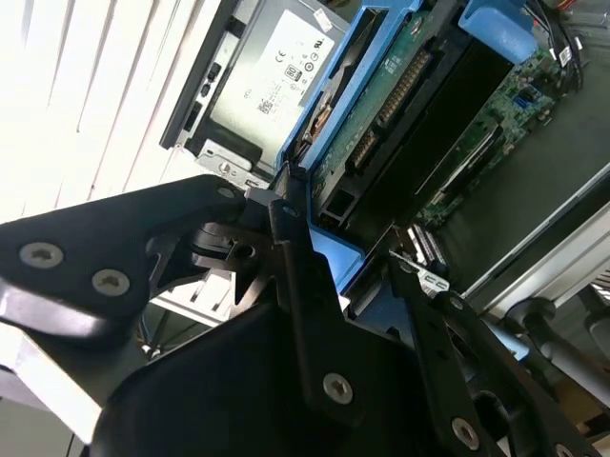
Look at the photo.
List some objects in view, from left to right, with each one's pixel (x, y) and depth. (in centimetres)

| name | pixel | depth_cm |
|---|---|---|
| green circuit board | [382, 93] | 12.5 |
| blue plastic drive caddy | [501, 25] | 9.7 |
| green circuit board | [525, 101] | 43.2 |

